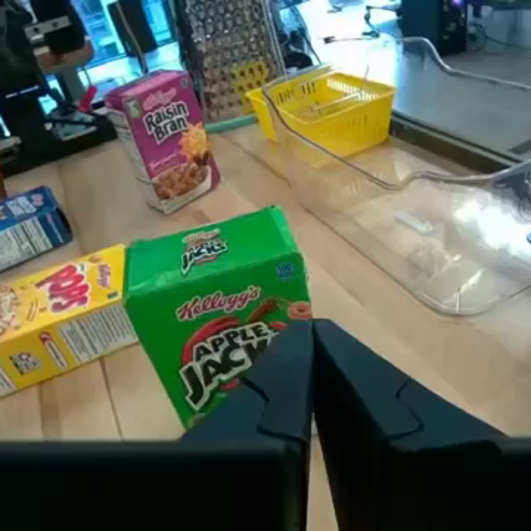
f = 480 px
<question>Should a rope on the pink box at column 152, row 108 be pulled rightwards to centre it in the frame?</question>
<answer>yes</answer>
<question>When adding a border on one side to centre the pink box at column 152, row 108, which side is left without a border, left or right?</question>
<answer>right</answer>
